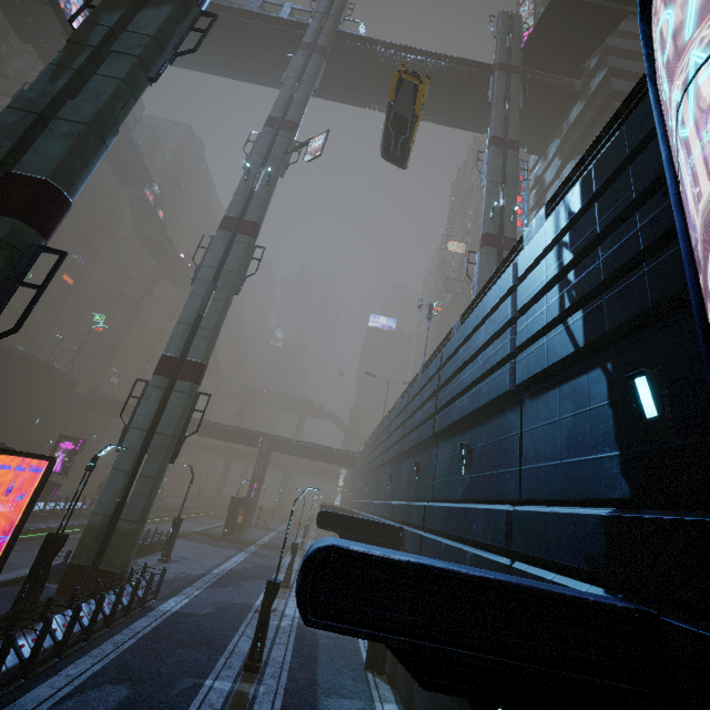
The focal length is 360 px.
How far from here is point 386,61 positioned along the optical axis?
103 feet

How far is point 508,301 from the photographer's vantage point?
902 centimetres

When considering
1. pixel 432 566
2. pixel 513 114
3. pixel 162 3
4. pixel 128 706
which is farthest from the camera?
pixel 513 114

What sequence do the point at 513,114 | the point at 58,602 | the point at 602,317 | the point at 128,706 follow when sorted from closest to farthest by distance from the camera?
1. the point at 602,317
2. the point at 128,706
3. the point at 58,602
4. the point at 513,114

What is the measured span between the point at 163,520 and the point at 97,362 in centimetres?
3819

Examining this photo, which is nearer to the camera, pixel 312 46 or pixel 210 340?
pixel 210 340

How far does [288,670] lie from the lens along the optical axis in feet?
38.5

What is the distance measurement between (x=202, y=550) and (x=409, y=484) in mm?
20083

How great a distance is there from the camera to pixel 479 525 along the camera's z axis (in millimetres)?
7930

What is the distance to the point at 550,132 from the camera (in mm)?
33375

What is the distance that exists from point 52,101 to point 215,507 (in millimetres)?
77190

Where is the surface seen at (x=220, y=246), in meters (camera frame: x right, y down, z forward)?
(-7.56, -6.07, 19.92)

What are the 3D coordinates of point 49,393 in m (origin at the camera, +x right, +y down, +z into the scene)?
(-37.72, 4.72, 43.81)

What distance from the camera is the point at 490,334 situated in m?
9.73

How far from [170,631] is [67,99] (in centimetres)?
1668

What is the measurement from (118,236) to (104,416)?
124 ft

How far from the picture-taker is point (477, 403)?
962cm

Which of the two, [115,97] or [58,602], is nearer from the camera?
[115,97]

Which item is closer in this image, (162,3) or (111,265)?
(162,3)

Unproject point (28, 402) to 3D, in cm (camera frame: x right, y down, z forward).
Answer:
(-3788, 547, 4116)

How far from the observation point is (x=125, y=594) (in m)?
13.7

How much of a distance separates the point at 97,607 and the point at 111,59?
51.4ft

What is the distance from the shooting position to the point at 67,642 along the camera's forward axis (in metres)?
9.79
